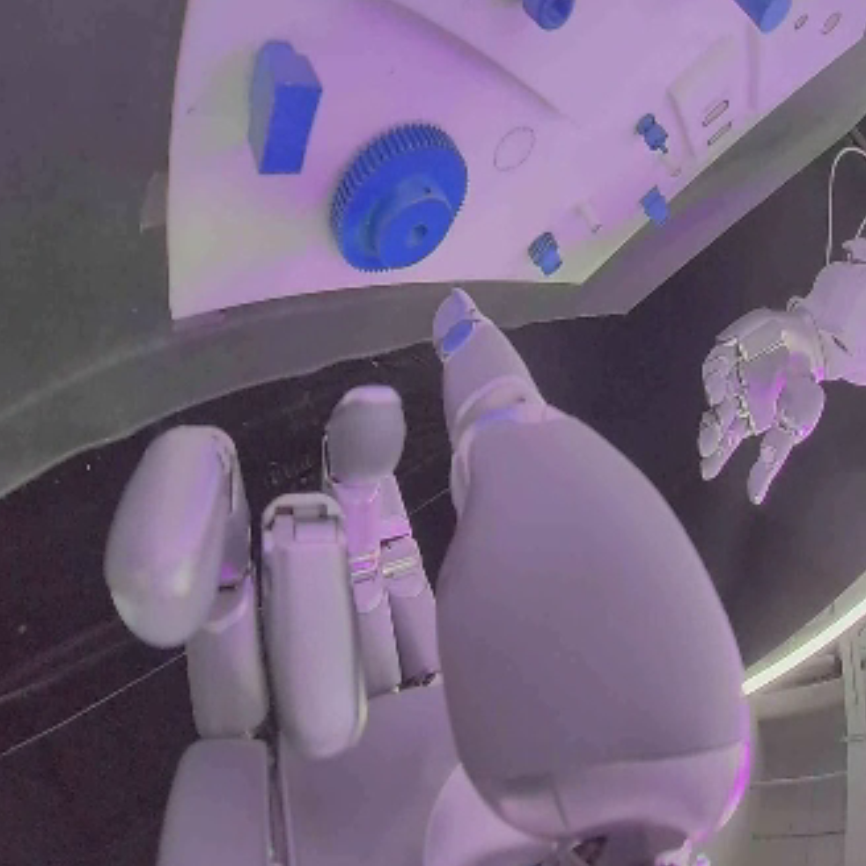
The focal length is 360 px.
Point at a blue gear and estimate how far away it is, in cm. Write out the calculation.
Pixel: (402, 194)
Opposite edges: (359, 269), (436, 127)
Size in the image = √((436 - 359)² + (269 - 127)²) = 162 px
Real size ≈ 6.1 cm
Depth = focal length · real size / size in the image = 360 · 6.1 / 162 = 13.6 cm
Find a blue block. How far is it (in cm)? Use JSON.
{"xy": [289, 117], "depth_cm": 6.6}
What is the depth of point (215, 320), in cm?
14.4
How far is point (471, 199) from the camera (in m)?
0.175
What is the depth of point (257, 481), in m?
0.643
